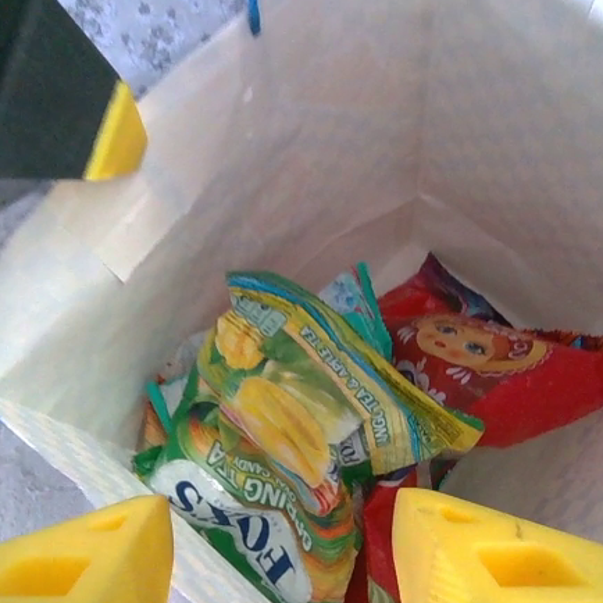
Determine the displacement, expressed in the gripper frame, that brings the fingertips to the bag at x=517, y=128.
Right 127mm, up 39mm, forward 229mm.
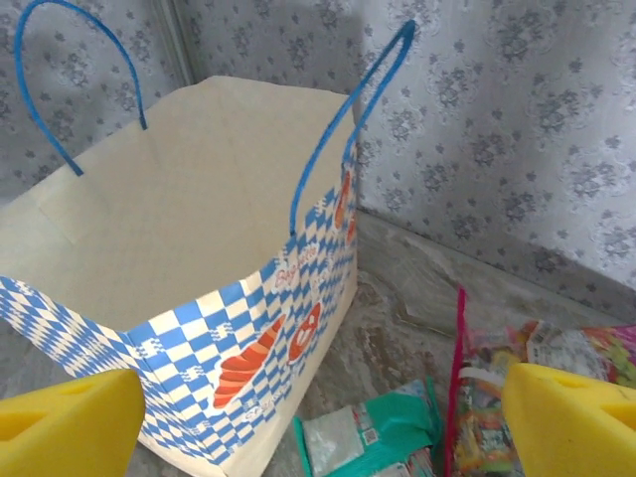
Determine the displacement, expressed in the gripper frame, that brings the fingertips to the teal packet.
Right 59mm, down 239mm, forward 170mm.
